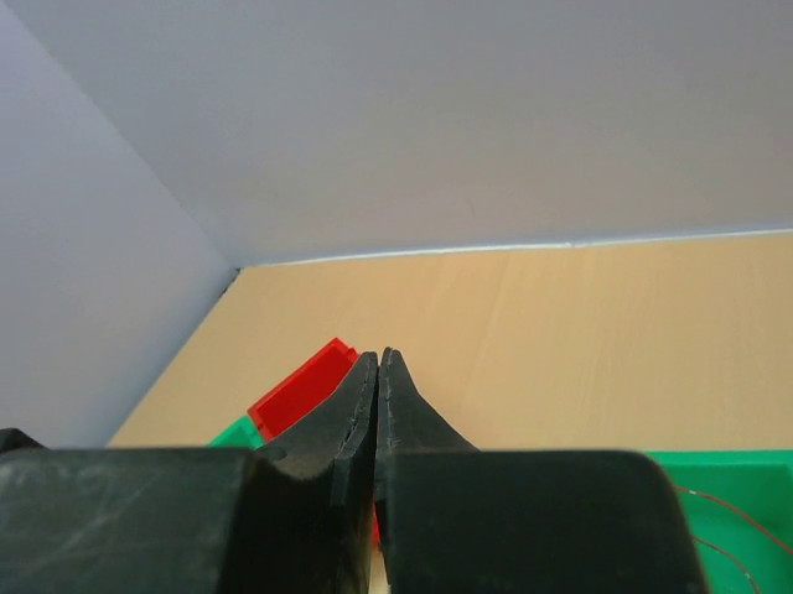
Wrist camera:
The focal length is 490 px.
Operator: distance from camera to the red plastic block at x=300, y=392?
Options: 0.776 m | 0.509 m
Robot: 0.509 m
